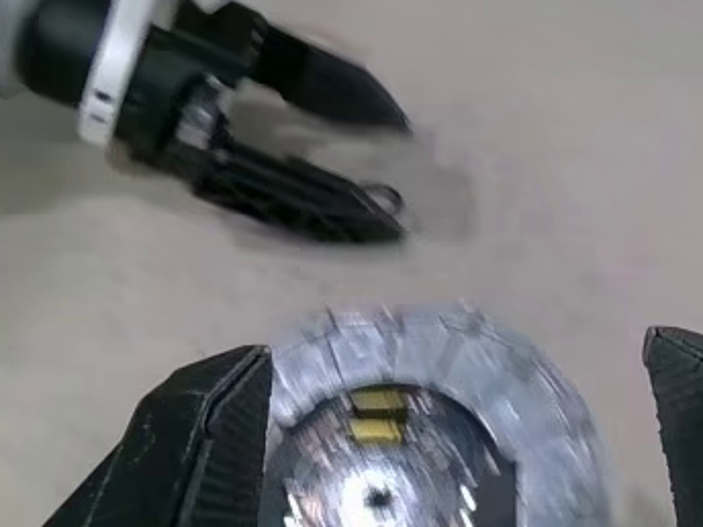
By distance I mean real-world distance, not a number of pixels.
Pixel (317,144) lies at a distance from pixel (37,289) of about 0.14 m.
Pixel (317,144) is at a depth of 0.37 m.
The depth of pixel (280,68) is 0.35 m.
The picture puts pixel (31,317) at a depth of 0.28 m.
